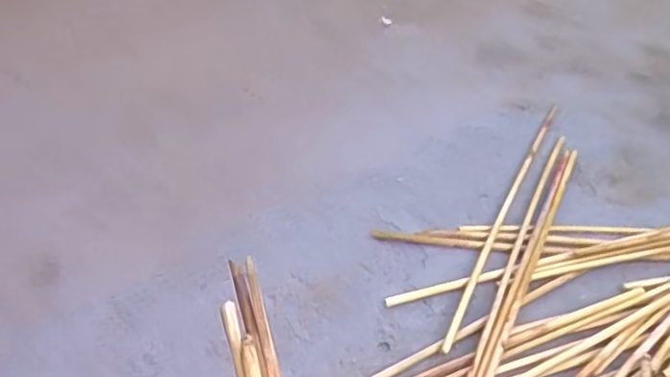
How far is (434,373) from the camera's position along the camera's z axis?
69.3 centimetres

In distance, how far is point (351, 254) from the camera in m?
0.804

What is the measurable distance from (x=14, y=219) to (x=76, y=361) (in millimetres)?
322

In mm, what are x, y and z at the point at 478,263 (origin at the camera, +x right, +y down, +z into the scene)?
(184, 97, 796)

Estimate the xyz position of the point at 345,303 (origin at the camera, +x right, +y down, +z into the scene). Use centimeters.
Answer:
(1.2, 14.0, 75.8)

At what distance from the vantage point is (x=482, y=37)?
3.633ft

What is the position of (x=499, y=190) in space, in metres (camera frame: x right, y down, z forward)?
(0.235, 0.003, 0.887)

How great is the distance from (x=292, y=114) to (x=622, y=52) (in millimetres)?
641

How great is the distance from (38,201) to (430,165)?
582mm

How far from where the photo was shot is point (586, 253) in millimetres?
794

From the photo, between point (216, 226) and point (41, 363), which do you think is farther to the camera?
point (216, 226)

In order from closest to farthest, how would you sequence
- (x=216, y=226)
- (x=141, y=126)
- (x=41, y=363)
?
(x=41, y=363)
(x=216, y=226)
(x=141, y=126)

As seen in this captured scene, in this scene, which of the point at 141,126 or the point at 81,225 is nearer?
the point at 81,225

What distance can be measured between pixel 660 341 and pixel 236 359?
53.9 centimetres

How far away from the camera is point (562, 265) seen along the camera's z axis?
794mm

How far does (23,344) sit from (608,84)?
97.1 cm

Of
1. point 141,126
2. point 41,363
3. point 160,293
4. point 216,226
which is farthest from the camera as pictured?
point 141,126

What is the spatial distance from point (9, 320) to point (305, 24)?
2.975 feet

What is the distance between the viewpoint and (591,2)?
1285 millimetres

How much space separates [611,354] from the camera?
71.5 centimetres

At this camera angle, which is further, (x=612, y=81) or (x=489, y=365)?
(x=612, y=81)

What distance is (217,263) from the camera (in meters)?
0.773

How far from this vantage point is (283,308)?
29.66 inches
